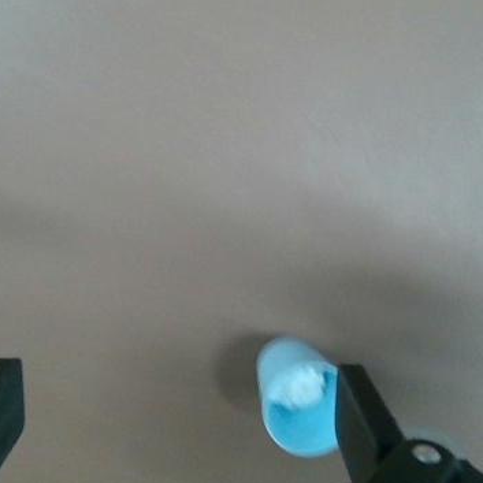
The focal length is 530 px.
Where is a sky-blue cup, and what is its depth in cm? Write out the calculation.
Location: (296, 376)
Opposite edges: (296, 338), (298, 454)
Size in pixels = √((298 − 296)² + (454 − 338)²) = 116 px
Physical size ≈ 10.0 cm
Distance = focal length × physical size / size in pixels = 530 × 10.0 / 116 = 45.7 cm
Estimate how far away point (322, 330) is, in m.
0.496
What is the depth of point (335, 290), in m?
0.493
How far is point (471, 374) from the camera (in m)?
0.516
